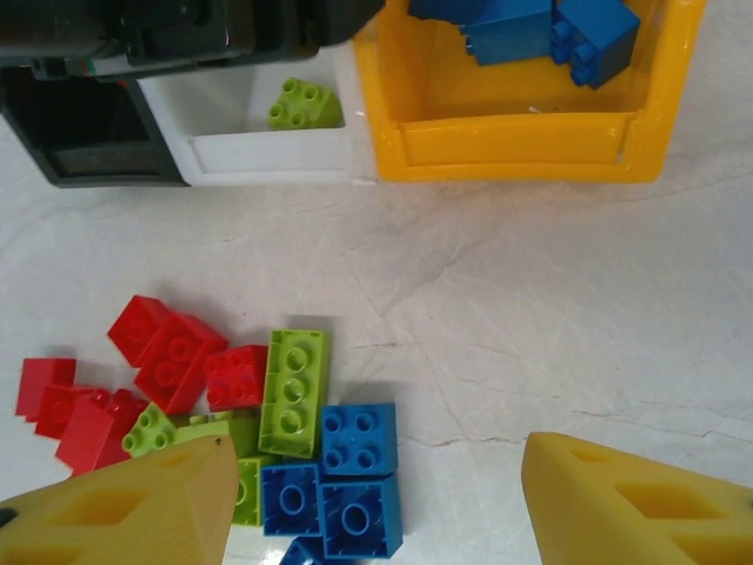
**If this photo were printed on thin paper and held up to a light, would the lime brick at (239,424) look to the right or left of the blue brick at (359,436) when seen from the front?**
left

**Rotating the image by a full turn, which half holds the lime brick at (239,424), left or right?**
left

